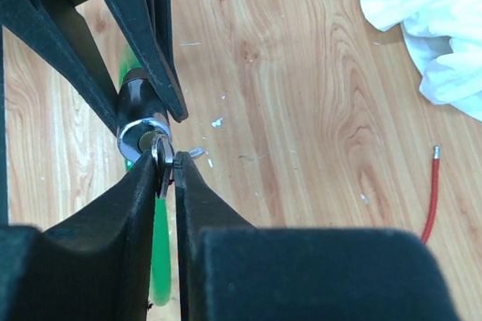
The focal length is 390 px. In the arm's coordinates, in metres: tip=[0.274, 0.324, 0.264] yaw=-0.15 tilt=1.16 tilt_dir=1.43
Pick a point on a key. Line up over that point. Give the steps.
Key: pixel (164, 165)
Spot straight below the gripper: (186, 202)
Error right in the image ≈ -0.001 m
Error up in the image ≈ -0.003 m
Image right, in the arm's axes = (cos(yaw), sin(yaw)) = (cos(-0.15), sin(-0.15)) = (0.989, -0.149)
Image up, in the arm's axes = (-sin(yaw), cos(yaw)) = (0.149, 0.989)
Move = error right · image right + error up · image up = -0.001 · (0.989, -0.149) + (-0.003) · (0.149, 0.989) = (-0.001, -0.003) m
Target = tip + move = (0.274, 0.324) + (-0.001, -0.003) = (0.273, 0.321) m
Length of the move = √((-0.001)² + (-0.003)²) = 0.003 m
Lined up to begin with (within 0.02 m)? 0.003 < 0.02, so yes
